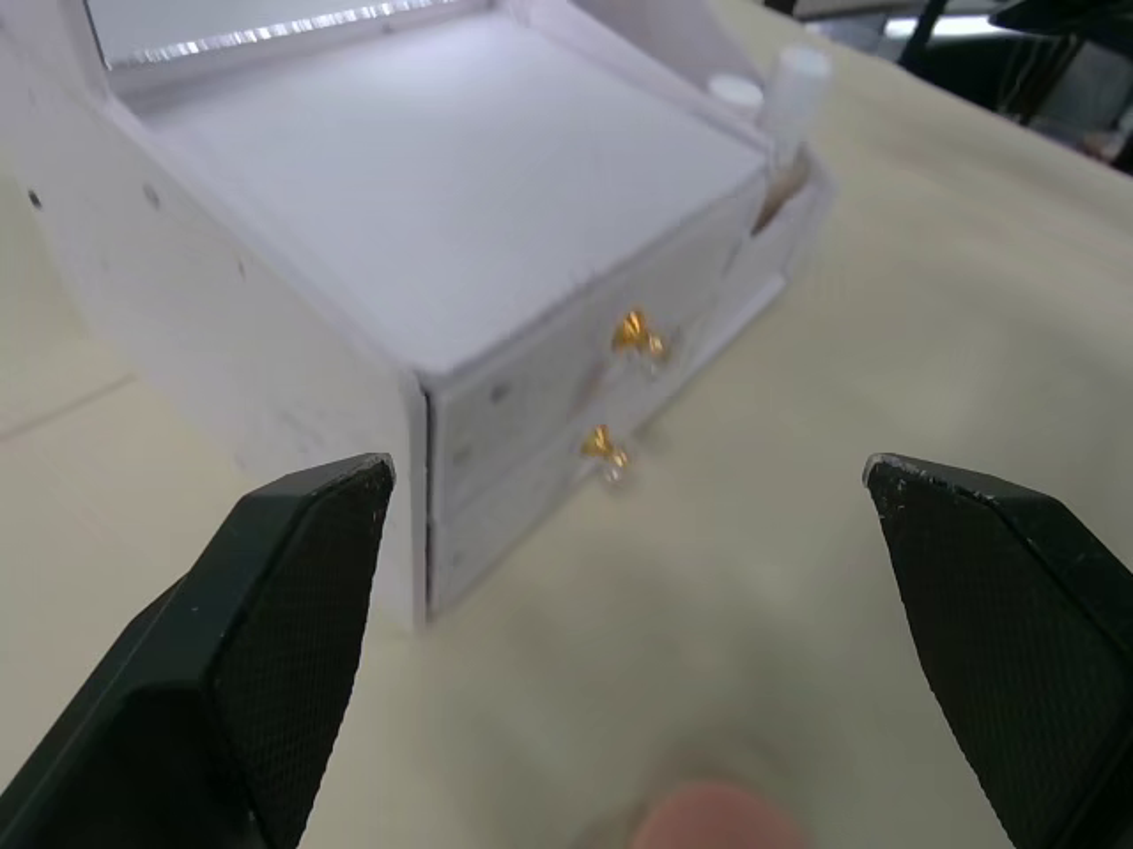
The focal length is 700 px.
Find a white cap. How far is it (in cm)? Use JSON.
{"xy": [737, 92], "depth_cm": 27.3}
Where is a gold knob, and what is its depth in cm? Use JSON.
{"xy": [599, 446], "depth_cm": 24.1}
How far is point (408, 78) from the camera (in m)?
0.227
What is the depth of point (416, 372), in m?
0.145
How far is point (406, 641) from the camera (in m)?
0.227
